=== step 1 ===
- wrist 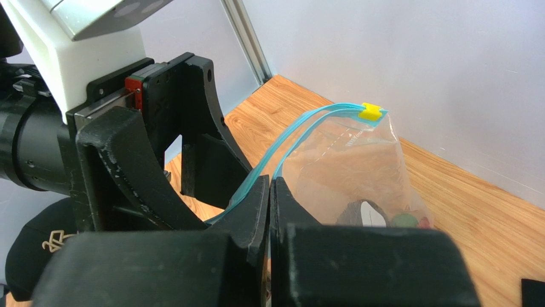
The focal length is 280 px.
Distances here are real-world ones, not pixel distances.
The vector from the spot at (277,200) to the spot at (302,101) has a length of 48.4 centimetres.
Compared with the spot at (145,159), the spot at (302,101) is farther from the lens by 46.7 centimetres.
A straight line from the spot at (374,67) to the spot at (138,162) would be 37.3 centimetres long.
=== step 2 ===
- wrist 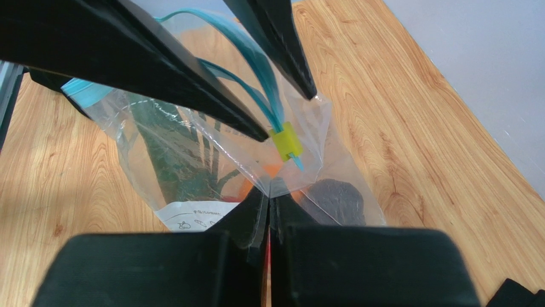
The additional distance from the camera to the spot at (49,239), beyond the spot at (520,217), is 5.1 centimetres.
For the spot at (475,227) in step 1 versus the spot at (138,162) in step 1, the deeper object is the spot at (475,227) in step 1.
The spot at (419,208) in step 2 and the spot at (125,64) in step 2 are 35.0 centimetres apart.
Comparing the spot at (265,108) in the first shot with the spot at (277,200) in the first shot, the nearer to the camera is the spot at (277,200) in the first shot.
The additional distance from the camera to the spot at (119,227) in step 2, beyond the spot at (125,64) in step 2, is 29.4 centimetres.
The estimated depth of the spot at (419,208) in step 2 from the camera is 32.7 centimetres.
